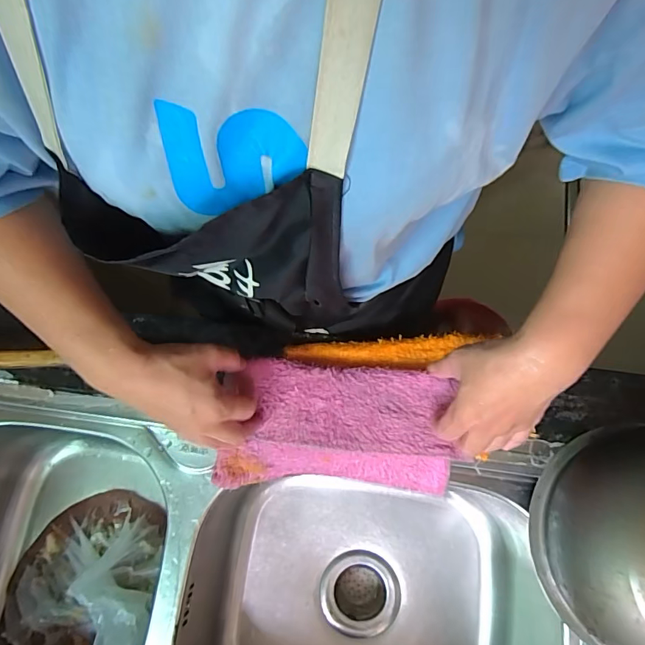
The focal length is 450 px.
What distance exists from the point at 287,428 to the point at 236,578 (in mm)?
284

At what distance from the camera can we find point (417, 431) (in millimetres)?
454

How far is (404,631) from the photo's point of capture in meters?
0.591

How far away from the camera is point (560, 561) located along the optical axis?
0.394 metres

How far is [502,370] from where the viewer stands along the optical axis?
33.4 cm

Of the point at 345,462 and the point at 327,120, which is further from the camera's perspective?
the point at 345,462

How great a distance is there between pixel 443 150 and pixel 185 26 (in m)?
0.124

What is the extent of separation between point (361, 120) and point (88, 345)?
26.3cm

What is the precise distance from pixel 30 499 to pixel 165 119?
620 millimetres

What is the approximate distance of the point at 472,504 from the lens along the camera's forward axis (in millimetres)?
576

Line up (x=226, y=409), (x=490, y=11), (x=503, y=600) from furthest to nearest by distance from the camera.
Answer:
(x=503, y=600) → (x=226, y=409) → (x=490, y=11)

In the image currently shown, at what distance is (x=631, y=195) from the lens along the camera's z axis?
29.2 centimetres

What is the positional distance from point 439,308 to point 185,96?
3.211ft

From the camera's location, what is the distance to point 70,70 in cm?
20.4

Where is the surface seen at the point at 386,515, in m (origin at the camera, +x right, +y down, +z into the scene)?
(0.092, 0.278, 0.626)

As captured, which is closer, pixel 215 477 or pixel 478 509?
pixel 215 477

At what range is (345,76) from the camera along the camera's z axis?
19.6 cm

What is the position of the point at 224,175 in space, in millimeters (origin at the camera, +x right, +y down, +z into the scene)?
(-50, -74, 235)

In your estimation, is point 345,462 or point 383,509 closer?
point 345,462

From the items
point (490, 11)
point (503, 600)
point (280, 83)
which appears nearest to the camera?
point (490, 11)

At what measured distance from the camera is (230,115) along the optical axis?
0.210 m

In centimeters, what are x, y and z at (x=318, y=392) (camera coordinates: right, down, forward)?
(-0.3, 7.4, 46.4)

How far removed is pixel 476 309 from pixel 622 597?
2.698 ft
